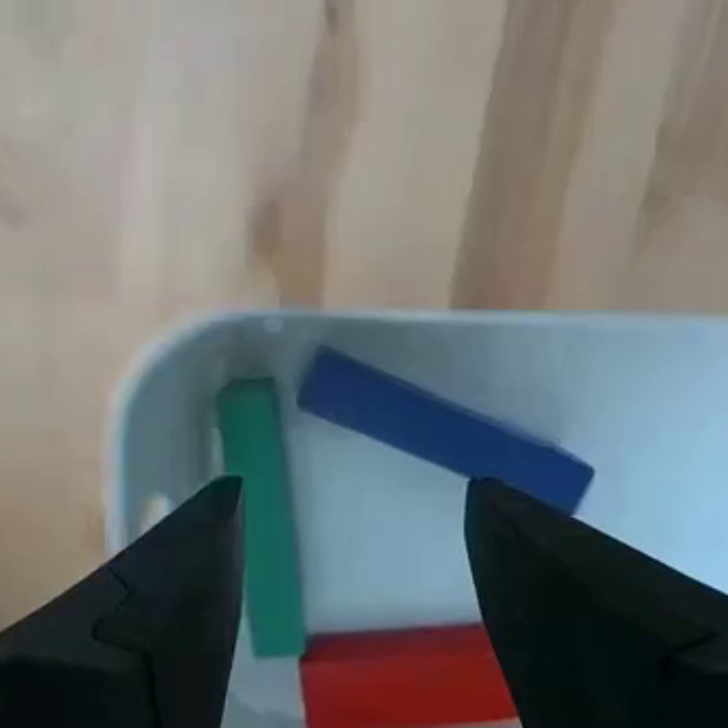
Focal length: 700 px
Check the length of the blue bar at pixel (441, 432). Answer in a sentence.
The maximum extent of the blue bar at pixel (441, 432) is roughly 8.6 centimeters.
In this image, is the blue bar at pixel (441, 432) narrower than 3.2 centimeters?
Yes.
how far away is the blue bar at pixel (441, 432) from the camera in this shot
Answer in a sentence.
The blue bar at pixel (441, 432) lies at roughly 19.4 centimeters from the camera.
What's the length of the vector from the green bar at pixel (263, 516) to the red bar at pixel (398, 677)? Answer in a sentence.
A string stretched from the green bar at pixel (263, 516) to the red bar at pixel (398, 677) would measure 6.0 centimeters.
